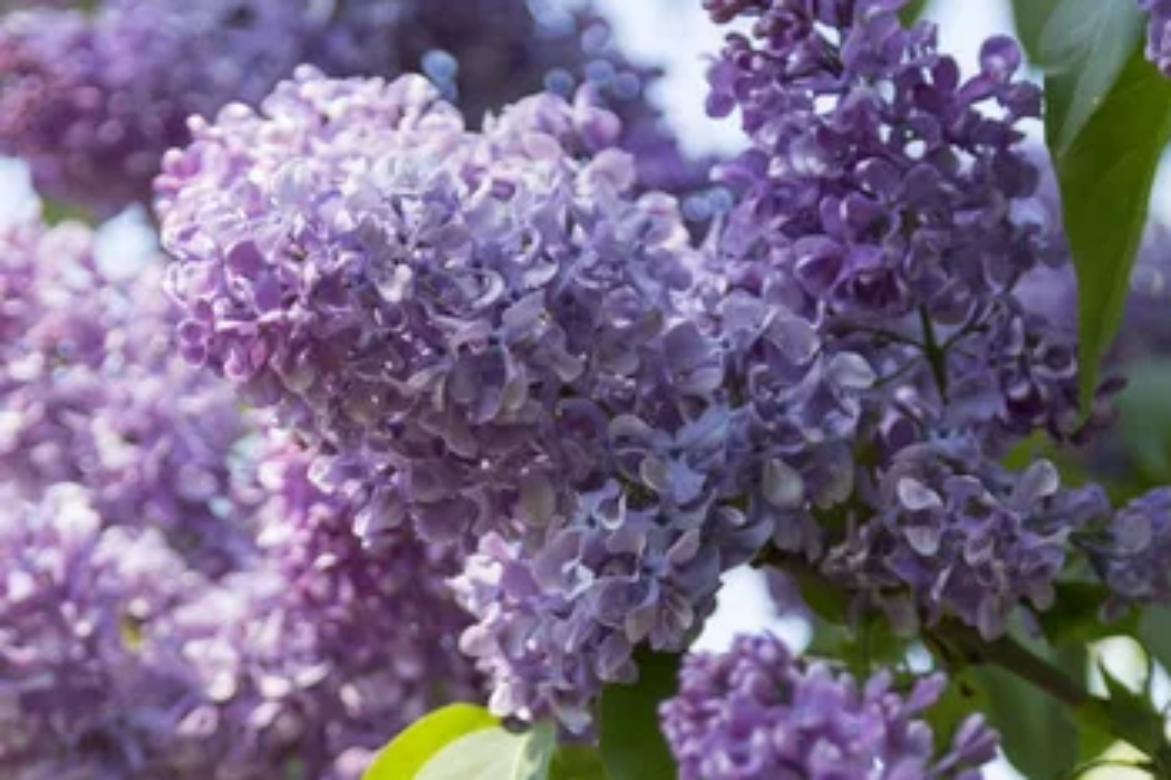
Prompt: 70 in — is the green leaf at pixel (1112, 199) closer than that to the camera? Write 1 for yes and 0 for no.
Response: 1

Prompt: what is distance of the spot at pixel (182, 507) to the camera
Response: 44.4 in

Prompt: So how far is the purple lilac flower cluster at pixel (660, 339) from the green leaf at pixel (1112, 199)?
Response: 4.5 in

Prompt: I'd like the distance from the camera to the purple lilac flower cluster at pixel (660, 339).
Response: 35.4 in

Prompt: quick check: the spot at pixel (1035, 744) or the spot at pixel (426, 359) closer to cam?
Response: the spot at pixel (426, 359)

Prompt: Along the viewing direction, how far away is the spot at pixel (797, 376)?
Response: 36.0 in

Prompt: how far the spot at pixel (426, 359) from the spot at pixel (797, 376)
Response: 3.3 in

